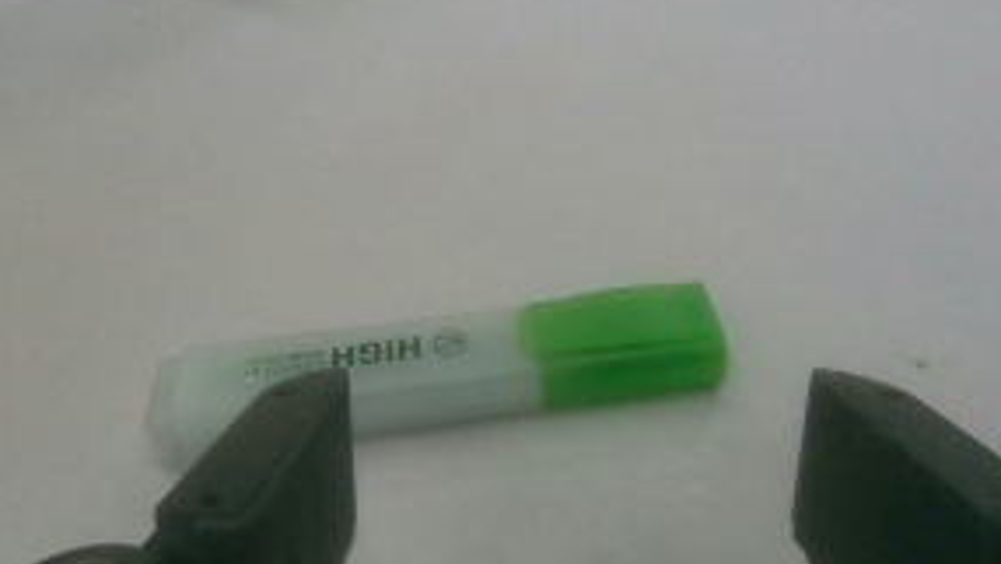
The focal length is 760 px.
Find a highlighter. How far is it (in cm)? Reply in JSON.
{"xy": [446, 366], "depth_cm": 16.8}
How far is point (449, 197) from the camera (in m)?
0.22
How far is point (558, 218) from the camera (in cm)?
21.2
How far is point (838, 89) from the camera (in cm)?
24.1
